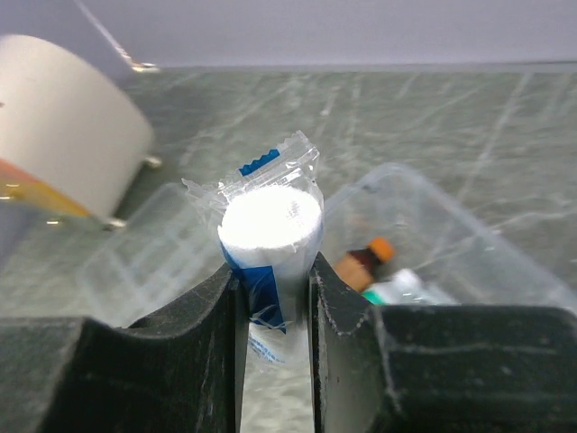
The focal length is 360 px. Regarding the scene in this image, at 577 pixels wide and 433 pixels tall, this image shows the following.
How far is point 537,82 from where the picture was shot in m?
0.477

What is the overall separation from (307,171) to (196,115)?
59.9 cm

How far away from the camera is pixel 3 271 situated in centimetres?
62.4

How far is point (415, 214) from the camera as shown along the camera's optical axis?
16.39 inches

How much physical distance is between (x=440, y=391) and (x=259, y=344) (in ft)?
0.432

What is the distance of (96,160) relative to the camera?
1.554ft

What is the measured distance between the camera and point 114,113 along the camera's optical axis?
0.488 metres

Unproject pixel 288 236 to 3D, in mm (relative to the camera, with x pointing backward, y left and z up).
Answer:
(-107, 2, -7)

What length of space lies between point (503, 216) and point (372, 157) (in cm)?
18.2

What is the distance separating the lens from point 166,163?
62.5cm

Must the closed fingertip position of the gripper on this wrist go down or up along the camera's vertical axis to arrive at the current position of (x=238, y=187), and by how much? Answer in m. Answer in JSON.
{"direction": "up", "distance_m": 0.025}

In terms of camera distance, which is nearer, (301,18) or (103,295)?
(103,295)

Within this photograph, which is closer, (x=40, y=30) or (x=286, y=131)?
(x=286, y=131)

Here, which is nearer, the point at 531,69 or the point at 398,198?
the point at 398,198

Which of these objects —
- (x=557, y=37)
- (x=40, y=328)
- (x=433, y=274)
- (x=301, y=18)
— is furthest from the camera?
(x=301, y=18)

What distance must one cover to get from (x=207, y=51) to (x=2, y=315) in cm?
59.3

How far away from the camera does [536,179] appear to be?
16.38 inches

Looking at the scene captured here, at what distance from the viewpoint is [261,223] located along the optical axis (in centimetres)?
10.8

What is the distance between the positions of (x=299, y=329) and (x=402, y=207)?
0.967 feet

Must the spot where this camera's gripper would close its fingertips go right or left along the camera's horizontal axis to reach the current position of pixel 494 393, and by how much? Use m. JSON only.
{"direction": "right", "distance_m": 0.020}

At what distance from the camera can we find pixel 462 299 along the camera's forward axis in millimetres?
380

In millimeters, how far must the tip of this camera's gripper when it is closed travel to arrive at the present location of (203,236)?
398

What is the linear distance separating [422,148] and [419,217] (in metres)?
0.117

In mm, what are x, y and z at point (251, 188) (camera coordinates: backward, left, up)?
(-115, 14, 8)

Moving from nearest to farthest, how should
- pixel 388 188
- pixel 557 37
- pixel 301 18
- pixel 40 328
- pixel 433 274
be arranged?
pixel 40 328, pixel 388 188, pixel 433 274, pixel 557 37, pixel 301 18

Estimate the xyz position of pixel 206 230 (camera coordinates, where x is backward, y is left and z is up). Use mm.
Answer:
(-528, 133, -24)

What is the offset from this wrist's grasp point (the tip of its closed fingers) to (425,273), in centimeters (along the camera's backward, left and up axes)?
(-25.5, -15.2, -5.1)
